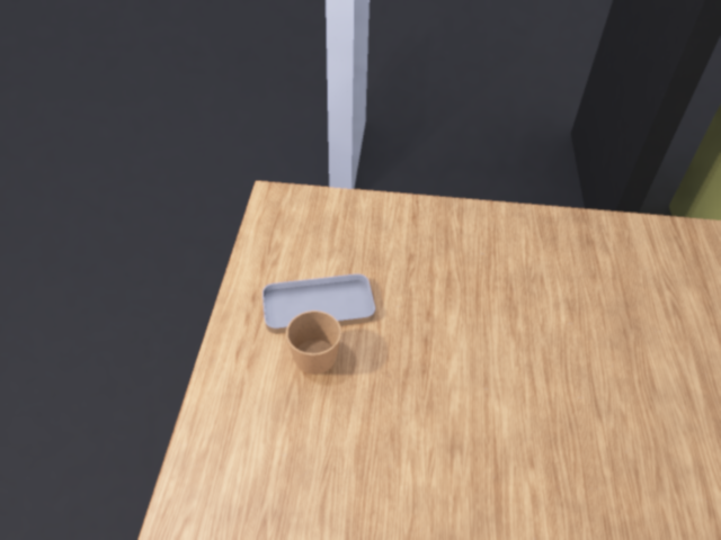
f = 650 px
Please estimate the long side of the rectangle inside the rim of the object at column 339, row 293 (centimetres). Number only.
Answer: 18.9
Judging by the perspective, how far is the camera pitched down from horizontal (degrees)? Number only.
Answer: 48
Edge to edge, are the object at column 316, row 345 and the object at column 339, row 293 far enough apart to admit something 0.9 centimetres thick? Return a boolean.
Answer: True
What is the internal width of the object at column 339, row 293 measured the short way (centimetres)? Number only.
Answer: 9.7
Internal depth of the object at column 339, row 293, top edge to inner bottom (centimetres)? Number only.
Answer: 1.5
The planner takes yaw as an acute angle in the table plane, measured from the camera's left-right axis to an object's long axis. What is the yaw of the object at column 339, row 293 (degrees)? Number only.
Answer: 10
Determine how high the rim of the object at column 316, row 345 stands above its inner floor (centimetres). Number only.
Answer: 6.6
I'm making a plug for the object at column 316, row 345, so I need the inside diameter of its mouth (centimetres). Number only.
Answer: 8.3
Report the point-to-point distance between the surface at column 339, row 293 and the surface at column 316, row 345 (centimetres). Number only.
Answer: 12.5
